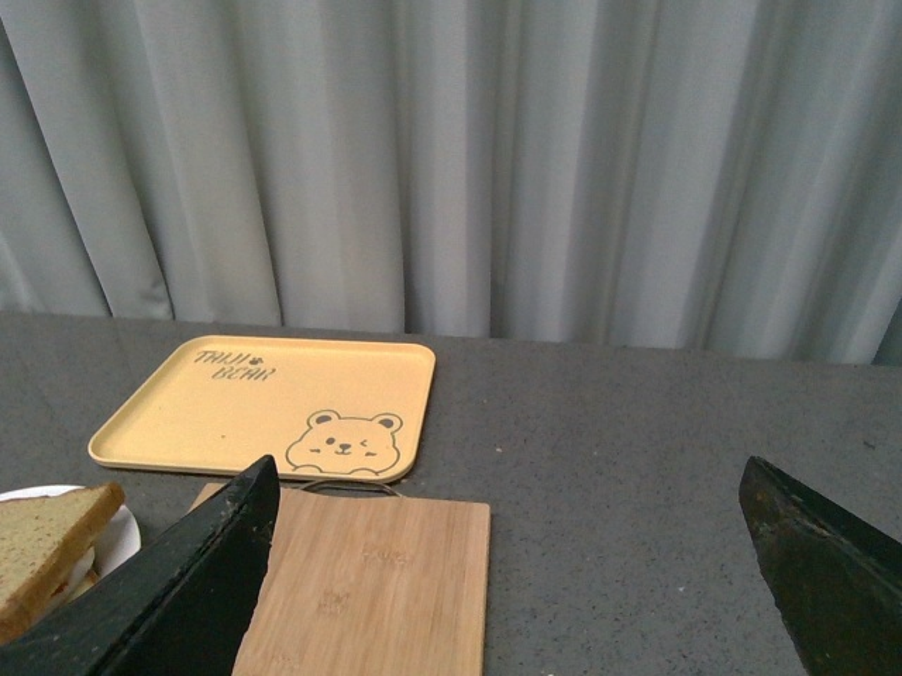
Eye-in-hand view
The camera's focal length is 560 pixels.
I need to center on the plate at column 117, row 542. Shift left or right?

Left.

What forward distance along the gripper's pointing direction separates the fingertips from the plate at column 117, row 542?

20.5 centimeters.

